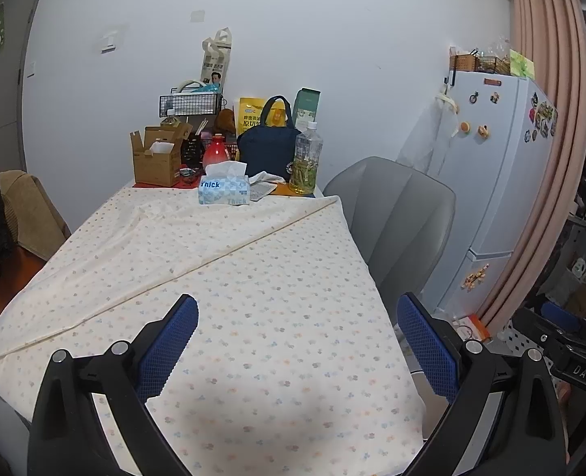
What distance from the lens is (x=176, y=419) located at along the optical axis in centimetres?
19.9

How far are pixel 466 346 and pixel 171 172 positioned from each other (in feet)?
2.617

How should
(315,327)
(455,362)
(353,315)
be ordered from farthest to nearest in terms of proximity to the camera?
1. (353,315)
2. (315,327)
3. (455,362)

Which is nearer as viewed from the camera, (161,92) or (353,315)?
(353,315)

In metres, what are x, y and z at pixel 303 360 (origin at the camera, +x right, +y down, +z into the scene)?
(0.014, 0.162, 0.303)

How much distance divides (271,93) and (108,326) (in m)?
1.068

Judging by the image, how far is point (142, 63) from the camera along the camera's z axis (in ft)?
2.618

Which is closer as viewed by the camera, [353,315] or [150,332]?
[150,332]

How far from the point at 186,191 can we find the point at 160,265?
33.6 centimetres

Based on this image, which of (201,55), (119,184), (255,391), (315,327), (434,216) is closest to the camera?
(255,391)

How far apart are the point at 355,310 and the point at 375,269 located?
442mm

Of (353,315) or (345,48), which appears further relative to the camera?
(345,48)

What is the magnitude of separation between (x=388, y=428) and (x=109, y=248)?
541 millimetres

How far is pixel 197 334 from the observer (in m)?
0.308

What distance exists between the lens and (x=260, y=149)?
791mm

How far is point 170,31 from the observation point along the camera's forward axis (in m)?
0.739

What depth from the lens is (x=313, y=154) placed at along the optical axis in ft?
2.428

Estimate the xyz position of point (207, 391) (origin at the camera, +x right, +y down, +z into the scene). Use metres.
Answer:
(-0.101, 0.182, 0.241)

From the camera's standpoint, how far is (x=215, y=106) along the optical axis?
87.3 cm

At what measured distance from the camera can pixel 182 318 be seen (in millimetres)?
95

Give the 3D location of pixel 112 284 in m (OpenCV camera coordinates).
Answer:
(-0.308, 0.083, 0.339)

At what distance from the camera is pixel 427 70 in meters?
0.952

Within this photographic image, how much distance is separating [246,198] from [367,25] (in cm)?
103.9
